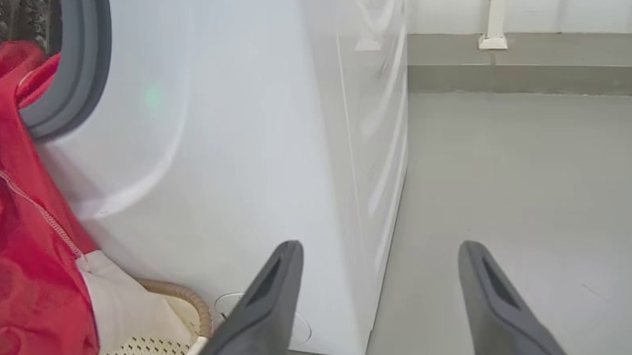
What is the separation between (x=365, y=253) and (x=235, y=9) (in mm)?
258

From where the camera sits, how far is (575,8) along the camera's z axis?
1.019 metres

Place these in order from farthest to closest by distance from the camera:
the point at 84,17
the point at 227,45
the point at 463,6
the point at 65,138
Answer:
the point at 463,6
the point at 65,138
the point at 84,17
the point at 227,45

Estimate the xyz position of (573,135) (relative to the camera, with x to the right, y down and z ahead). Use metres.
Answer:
(0.539, -0.092, 0.778)

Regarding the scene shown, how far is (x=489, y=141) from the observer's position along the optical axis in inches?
31.99

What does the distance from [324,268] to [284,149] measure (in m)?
0.120

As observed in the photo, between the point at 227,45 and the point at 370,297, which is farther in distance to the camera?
the point at 370,297

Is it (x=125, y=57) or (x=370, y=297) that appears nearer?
(x=125, y=57)

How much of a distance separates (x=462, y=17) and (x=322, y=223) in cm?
99.2

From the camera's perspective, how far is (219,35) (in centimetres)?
24.8

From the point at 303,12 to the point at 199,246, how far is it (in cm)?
23.5

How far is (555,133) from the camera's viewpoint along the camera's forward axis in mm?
794

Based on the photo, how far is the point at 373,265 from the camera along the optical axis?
0.454 metres

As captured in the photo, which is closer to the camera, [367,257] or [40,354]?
[40,354]

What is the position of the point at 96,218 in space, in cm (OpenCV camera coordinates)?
(-20.4, 4.0, 39.3)

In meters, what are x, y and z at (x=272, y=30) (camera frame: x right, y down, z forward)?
(-0.024, -0.082, 0.236)

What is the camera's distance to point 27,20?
62.4 centimetres

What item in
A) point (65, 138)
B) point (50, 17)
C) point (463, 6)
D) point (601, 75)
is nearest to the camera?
point (65, 138)

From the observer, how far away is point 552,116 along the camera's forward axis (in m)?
0.857

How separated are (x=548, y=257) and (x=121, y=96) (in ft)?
1.822

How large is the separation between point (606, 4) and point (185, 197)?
1.189 metres

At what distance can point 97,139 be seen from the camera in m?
0.356

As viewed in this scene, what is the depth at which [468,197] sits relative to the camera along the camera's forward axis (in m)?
0.673
